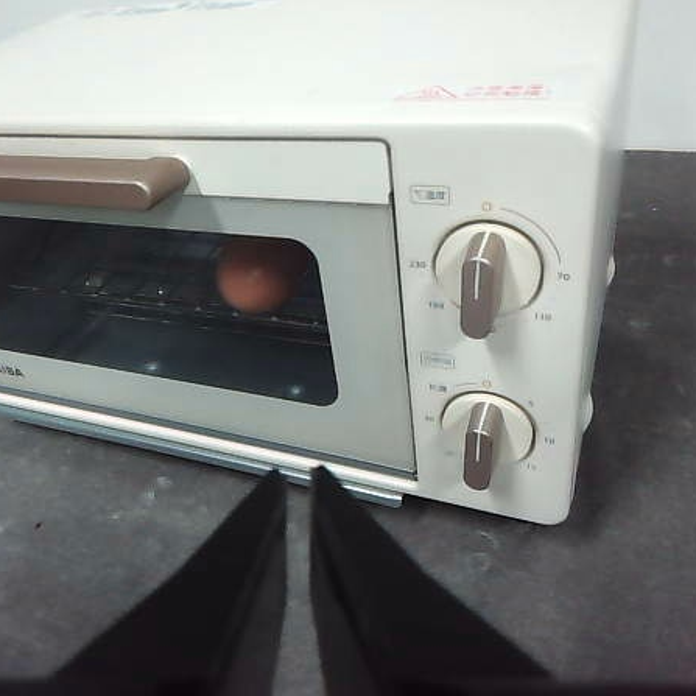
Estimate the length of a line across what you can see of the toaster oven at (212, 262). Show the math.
True size ≈ 26.1 cm
Opposite edges: (198, 457), (232, 4)
Apparent size = sqrt((232 - 198)^2 + (457 - 4)^2) = 454 px
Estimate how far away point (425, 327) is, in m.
0.267
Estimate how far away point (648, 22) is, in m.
0.588
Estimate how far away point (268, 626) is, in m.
0.096
